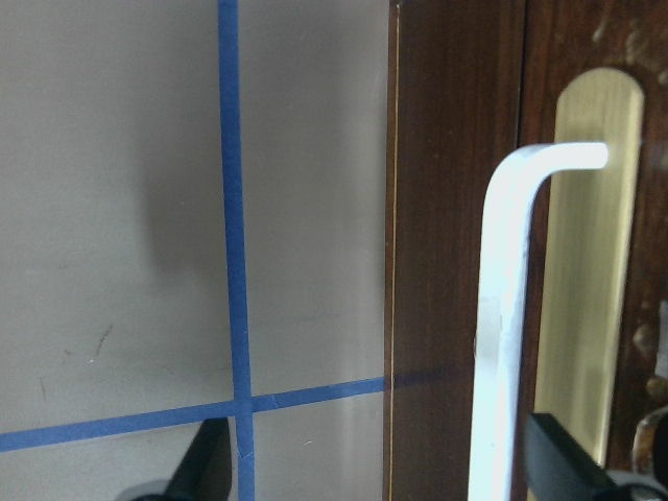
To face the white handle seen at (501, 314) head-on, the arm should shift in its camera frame up.
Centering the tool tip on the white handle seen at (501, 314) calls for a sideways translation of 34 millimeters right.
